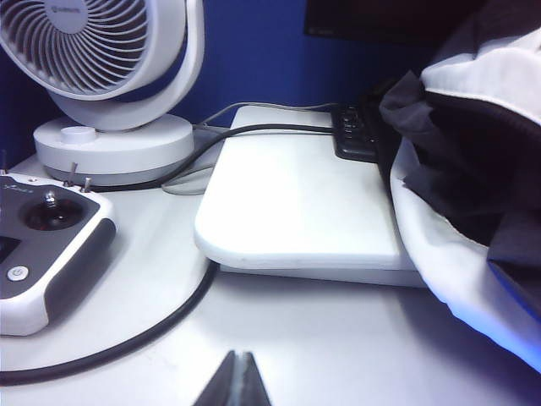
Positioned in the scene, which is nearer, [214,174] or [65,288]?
[65,288]

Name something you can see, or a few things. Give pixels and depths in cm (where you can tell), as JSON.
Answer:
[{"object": "black cable", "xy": [164, 323]}, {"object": "white fan", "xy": [111, 76], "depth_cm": 44.4}, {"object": "backpack", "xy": [448, 263], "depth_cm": 26.3}, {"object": "remote controller", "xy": [42, 245], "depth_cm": 29.3}, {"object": "gray clothes", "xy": [423, 144], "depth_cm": 31.1}]

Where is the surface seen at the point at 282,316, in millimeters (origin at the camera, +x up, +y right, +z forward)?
(-92, 4, 314)

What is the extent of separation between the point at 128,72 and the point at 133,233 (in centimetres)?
18.4

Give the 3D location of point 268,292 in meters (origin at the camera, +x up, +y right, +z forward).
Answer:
(-0.078, -0.008, 0.338)

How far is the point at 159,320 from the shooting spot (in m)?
0.301

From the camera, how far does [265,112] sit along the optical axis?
26.35 inches

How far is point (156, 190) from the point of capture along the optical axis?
19.13 inches

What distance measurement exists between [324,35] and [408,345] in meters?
0.421

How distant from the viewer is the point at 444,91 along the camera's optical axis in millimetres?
286

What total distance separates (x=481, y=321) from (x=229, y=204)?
0.740ft

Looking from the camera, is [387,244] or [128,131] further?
[128,131]

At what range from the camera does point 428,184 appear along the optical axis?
31.1 centimetres

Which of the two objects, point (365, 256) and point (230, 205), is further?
point (230, 205)

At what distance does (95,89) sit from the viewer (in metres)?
0.452

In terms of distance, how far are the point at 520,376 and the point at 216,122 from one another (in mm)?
611

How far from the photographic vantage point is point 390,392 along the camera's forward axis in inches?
10.28

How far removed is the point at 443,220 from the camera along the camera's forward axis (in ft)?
0.965
